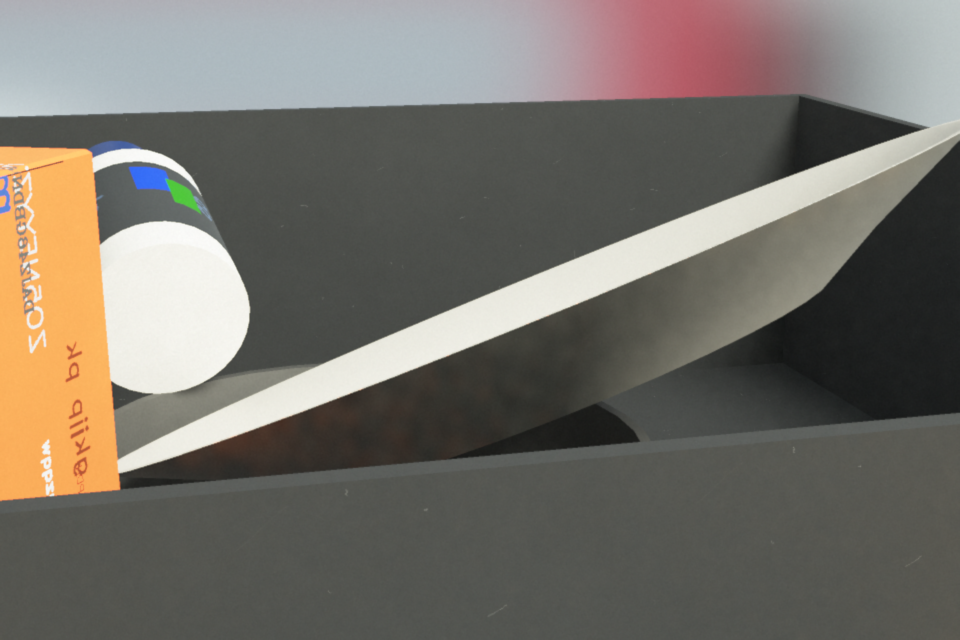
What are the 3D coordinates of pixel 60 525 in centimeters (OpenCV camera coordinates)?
(-5.9, 2.9, 23.0)

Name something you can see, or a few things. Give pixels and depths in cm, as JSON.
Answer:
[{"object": "bottle", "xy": [163, 274], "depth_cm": 46.8}]

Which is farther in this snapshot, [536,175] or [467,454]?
[536,175]

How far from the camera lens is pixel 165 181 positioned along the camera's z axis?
506 millimetres

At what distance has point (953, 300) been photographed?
22.88 inches

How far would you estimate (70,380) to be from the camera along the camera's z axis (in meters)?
0.308

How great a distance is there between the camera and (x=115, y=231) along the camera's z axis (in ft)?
1.557

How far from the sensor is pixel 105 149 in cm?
54.7

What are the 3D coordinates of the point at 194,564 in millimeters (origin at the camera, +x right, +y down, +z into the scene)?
(-42, 36, 238)

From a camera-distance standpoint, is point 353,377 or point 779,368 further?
point 779,368

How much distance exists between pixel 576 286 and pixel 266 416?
0.358 feet

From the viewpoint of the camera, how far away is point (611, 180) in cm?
66.8

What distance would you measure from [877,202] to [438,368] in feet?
0.345

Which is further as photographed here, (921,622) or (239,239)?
(239,239)

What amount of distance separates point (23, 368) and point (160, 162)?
0.769 feet

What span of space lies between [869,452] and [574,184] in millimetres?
406

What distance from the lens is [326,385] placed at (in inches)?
19.64

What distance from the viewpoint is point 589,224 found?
2.200 ft
